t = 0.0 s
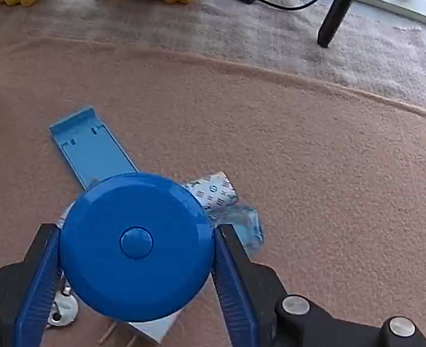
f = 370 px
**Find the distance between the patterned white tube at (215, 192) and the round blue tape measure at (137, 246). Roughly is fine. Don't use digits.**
Twelve centimetres.

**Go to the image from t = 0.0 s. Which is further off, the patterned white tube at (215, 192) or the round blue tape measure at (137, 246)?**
The patterned white tube.

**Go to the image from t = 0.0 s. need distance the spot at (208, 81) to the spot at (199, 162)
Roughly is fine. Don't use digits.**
Eight centimetres.

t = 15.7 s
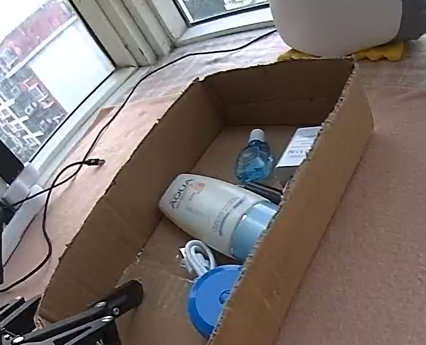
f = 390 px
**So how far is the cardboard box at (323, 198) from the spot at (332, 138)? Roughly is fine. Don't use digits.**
Four centimetres.

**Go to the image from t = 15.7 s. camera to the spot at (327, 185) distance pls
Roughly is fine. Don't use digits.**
Twenty-three centimetres.

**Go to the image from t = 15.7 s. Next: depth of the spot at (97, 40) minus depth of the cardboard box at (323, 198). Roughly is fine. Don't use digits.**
Forty-eight centimetres.

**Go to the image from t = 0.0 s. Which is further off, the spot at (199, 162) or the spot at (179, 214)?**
The spot at (199, 162).

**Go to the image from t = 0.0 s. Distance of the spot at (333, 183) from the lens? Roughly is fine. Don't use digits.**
Twenty-five centimetres.

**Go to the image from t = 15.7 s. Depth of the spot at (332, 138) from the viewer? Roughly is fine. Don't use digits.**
Twenty-three centimetres.

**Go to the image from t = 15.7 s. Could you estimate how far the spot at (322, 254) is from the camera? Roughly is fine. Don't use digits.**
Twenty-three centimetres.

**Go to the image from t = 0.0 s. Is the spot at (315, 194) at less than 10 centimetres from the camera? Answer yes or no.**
No.

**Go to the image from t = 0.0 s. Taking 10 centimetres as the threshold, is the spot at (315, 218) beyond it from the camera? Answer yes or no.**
Yes.

